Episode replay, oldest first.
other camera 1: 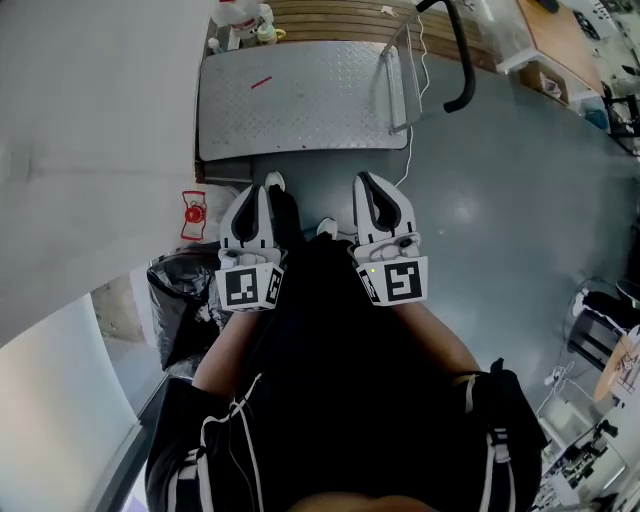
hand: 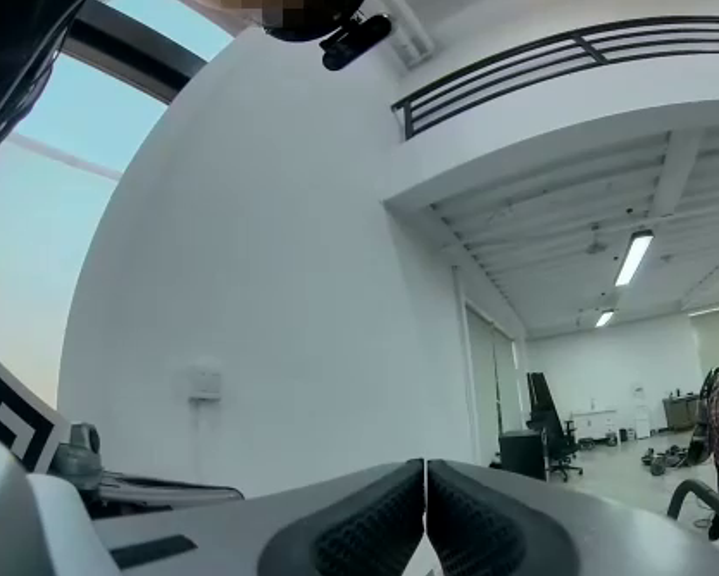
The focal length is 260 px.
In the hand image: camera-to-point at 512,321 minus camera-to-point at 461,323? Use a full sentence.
Compared with the point at 461,323, the point at 512,321 is farther from the lens by 1.94 metres.
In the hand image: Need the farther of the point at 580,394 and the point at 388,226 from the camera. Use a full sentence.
When the point at 580,394 and the point at 388,226 are compared by camera distance, the farther is the point at 580,394.
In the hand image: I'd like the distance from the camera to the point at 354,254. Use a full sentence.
The camera sees the point at 354,254 at a depth of 1.29 metres.
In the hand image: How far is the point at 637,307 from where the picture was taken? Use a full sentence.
The camera's distance to the point at 637,307 comes out to 3.24 metres.
